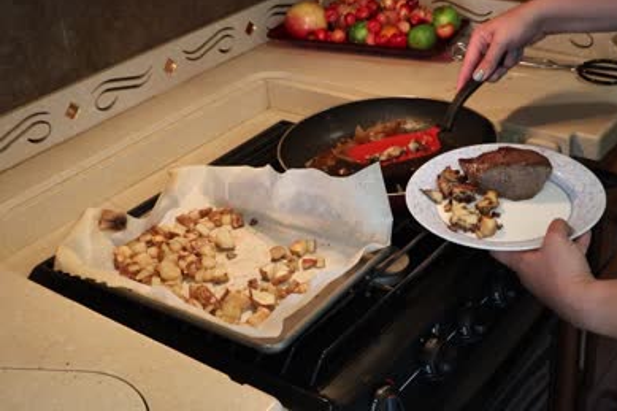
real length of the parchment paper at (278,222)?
~1.4 ft.
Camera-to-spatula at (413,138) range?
~6.1 ft.
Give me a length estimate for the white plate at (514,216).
~0.8 ft.
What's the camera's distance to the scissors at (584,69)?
~6.8 ft.
